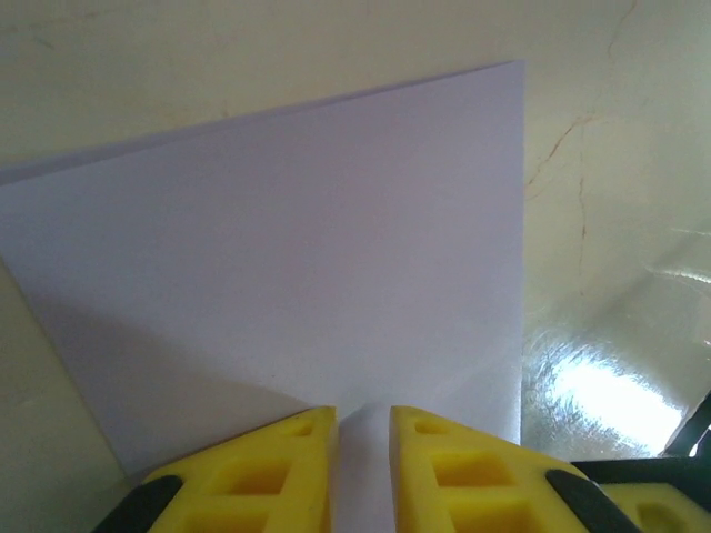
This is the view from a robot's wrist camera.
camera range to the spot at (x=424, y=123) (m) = 0.086
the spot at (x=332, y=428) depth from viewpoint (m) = 0.082
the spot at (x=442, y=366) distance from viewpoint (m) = 0.112
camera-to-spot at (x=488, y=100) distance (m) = 0.094
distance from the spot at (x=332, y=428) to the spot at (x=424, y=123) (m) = 0.061
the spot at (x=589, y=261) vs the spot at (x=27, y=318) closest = spot at (x=27, y=318)
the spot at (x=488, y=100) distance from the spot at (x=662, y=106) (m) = 0.089
